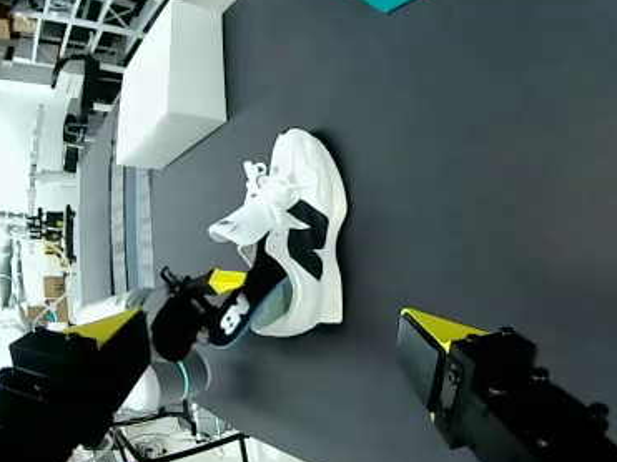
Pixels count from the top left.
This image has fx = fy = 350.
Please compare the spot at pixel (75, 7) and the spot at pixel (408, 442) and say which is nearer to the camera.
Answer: The spot at pixel (408, 442)
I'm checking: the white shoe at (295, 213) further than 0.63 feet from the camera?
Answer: Yes
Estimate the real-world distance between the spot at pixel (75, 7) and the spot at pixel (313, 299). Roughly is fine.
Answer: Around 13 feet
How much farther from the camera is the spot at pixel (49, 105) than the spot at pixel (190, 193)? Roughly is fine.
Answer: Around 9 feet
